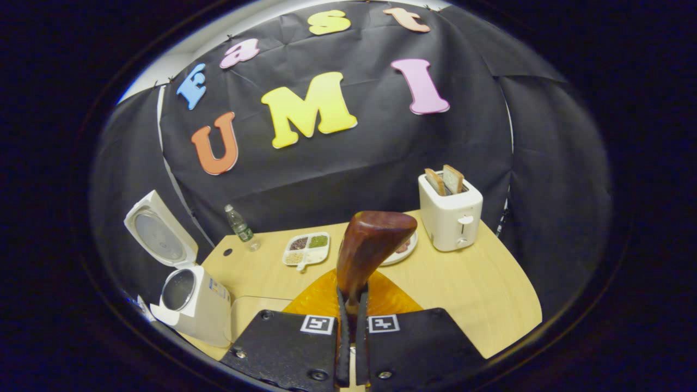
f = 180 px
* **closer to viewer the surface at (387, 132) vs the surface at (322, 184):** surface at (387, 132)
* **the surface at (486, 184) depth value (meters):** 0.65
* **sensor-to-surface at (447, 107) distance (meters):** 0.53
* **the surface at (366, 109) z distance from camera (meters):** 0.58
